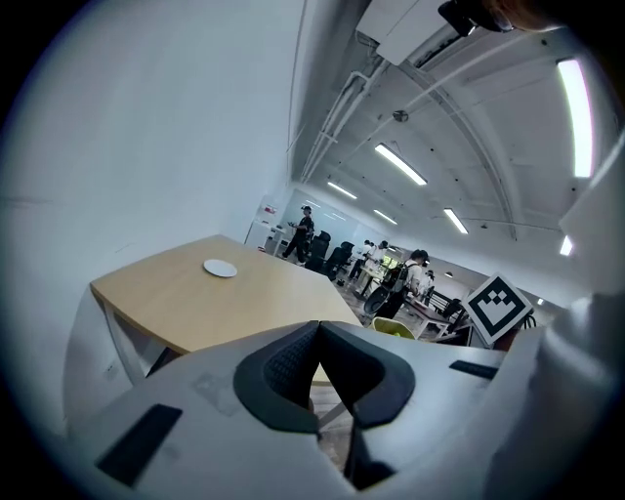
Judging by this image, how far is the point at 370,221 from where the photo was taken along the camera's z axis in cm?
498.0

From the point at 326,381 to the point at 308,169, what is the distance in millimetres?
4520

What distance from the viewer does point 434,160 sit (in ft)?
7.68

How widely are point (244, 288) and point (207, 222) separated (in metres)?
0.56

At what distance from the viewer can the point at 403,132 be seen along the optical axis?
6.967ft

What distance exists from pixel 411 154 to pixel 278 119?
303.9 cm

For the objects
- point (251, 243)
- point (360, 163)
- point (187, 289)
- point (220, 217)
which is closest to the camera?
point (187, 289)

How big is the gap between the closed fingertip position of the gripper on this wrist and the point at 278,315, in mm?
460

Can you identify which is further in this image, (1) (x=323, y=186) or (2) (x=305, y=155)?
(1) (x=323, y=186)

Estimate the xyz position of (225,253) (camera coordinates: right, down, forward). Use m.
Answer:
(-0.523, 0.021, 0.786)

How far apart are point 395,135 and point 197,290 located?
3.70m

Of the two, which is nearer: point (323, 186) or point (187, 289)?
point (187, 289)

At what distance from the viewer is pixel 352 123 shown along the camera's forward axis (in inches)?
101.44

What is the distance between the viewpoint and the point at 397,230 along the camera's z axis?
16.135ft

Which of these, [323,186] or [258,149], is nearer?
[258,149]

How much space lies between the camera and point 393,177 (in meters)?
3.83

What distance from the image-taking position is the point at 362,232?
5037 mm

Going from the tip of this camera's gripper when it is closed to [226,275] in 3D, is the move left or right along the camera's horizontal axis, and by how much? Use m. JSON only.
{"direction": "left", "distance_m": 0.386}

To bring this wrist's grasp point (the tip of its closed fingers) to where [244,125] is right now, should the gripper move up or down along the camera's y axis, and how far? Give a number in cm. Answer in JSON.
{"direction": "up", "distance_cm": 77.4}

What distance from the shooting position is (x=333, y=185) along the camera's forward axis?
4722 millimetres

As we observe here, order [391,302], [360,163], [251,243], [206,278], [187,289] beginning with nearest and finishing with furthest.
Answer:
[187,289] < [206,278] < [391,302] < [251,243] < [360,163]

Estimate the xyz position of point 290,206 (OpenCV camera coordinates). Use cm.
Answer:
(-84.0, -151.0, 498.9)

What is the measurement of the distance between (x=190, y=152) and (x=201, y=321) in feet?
1.98

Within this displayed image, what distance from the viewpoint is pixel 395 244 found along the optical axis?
4.99 m

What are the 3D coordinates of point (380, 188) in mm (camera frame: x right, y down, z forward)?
(2313, -2148, 4738)

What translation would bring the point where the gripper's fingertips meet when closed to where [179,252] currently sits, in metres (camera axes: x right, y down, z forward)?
(-0.625, -0.041, 0.425)

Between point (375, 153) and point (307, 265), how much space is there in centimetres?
327.2
